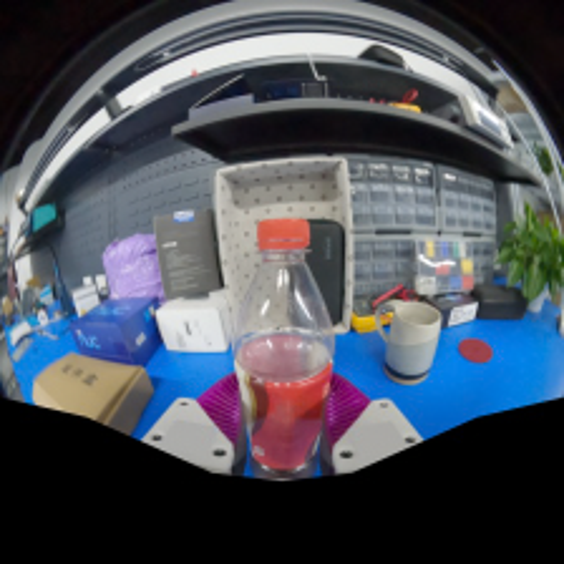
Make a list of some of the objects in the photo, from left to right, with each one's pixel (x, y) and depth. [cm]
- blue box: [119, 331], 30.0 cm
- purple plastic bag: [132, 270], 45.6 cm
- white box: [185, 326], 39.8 cm
- dark gray box: [187, 253], 45.2 cm
- beige fabric storage bin: [245, 195], 44.9 cm
- black case: [326, 248], 39.4 cm
- beige ceramic mug: [411, 343], 24.6 cm

